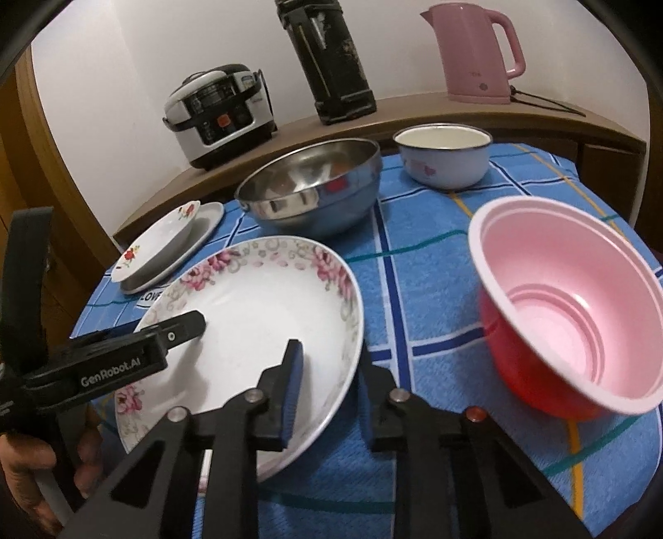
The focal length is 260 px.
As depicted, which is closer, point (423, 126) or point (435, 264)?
point (435, 264)

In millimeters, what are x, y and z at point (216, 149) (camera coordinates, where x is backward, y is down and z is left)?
(-409, -258, 206)

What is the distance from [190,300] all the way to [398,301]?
159 millimetres

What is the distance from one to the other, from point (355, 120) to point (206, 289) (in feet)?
1.203

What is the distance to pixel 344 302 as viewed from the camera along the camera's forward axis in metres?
0.128

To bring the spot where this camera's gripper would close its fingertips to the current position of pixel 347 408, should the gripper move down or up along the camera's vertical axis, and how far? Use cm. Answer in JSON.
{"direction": "down", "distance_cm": 2.1}

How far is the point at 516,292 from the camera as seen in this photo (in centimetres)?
10.9

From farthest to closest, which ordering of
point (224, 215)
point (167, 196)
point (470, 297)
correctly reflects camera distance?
point (167, 196)
point (224, 215)
point (470, 297)

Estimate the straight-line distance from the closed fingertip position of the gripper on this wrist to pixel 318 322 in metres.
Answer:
0.019

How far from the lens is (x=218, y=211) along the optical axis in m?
0.347

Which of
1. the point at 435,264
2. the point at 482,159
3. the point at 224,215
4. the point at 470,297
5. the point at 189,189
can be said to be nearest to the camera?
the point at 470,297

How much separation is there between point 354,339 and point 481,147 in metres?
0.199

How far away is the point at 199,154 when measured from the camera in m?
0.413

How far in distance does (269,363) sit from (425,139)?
0.280m

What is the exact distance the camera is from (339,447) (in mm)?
94

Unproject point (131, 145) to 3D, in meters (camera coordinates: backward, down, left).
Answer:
(-0.512, -0.416, 0.578)

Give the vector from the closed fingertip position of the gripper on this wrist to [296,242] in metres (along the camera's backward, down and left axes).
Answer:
(-0.039, -0.064, 0.019)

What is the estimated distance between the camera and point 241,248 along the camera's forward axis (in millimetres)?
189

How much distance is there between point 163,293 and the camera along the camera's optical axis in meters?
0.179

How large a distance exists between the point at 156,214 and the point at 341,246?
1.465 ft

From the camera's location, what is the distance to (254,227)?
0.870 feet

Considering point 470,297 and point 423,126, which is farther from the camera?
point 423,126

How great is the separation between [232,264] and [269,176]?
10.5 cm

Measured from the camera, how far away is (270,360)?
0.137 metres

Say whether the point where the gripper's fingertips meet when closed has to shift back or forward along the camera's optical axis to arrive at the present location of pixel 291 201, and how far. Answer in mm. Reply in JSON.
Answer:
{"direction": "forward", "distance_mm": 30}

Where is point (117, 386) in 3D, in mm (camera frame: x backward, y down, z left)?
(-82, 48, 97)
